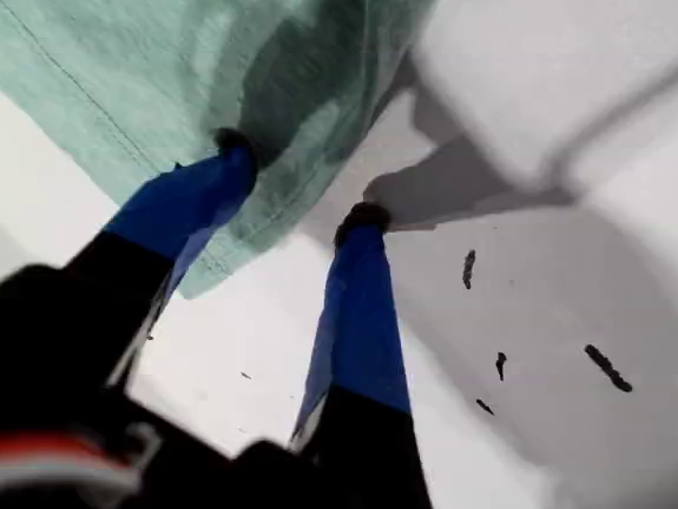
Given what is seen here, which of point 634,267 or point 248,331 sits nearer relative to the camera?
point 634,267

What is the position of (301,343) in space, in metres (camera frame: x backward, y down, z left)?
(-0.201, 0.031, 0.013)

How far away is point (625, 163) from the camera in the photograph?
0.410 feet

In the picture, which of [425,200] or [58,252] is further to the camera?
[58,252]

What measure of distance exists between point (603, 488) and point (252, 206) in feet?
0.462

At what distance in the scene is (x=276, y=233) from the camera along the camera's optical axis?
177mm

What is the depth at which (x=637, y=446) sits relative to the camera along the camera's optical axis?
168 millimetres

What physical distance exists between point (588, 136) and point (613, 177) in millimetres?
11

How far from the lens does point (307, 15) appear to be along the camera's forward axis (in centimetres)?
13.6

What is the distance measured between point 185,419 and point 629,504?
179 millimetres

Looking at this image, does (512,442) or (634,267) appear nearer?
(634,267)

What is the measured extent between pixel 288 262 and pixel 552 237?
0.079 metres

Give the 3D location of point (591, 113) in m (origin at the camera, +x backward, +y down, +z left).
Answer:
(-0.122, -0.029, -0.053)

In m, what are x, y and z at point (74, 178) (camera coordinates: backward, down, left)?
(-0.198, -0.026, 0.090)

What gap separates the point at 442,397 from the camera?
0.622 feet

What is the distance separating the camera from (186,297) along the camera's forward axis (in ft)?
0.694

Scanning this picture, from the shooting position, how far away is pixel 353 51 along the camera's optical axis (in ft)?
0.448

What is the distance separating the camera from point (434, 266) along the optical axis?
0.161 m

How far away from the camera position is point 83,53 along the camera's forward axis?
0.546 feet

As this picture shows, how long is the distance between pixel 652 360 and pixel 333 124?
0.102m
